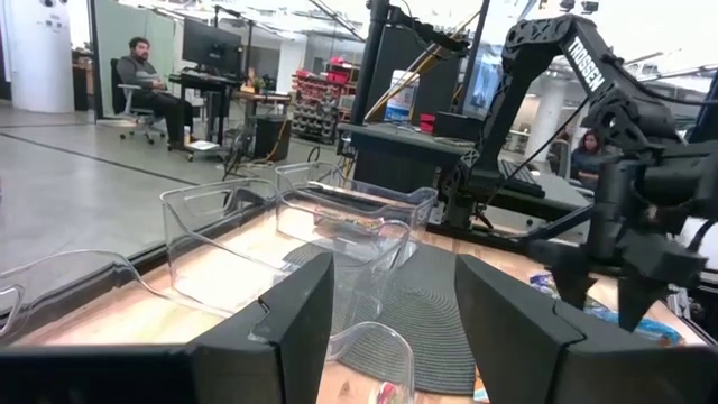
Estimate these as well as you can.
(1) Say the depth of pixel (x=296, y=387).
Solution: 6.8 centimeters.
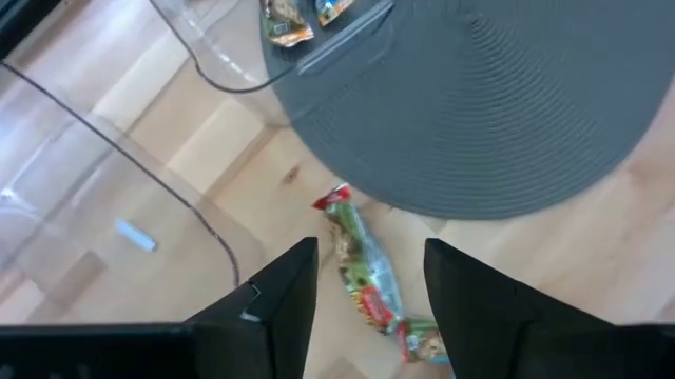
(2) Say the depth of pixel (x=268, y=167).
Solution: 29.9 centimeters.
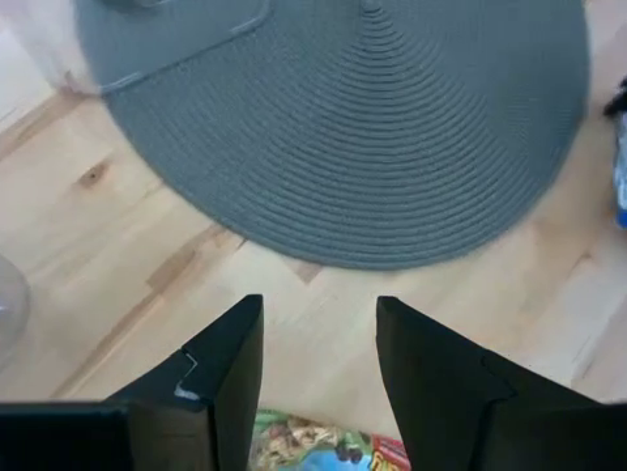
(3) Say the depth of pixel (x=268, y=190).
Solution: 25.0 centimeters.
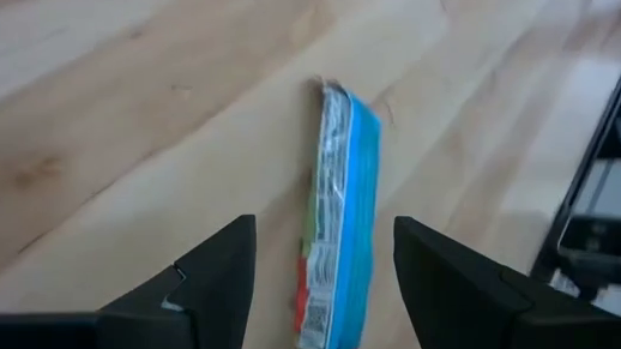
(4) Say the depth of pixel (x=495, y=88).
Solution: 28.3 centimeters.
